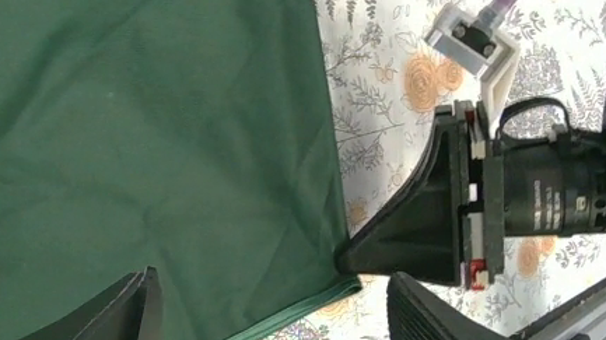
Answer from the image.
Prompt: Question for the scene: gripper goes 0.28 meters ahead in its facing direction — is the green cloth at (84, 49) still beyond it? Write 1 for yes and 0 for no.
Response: 0

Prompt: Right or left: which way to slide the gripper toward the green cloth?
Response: Left

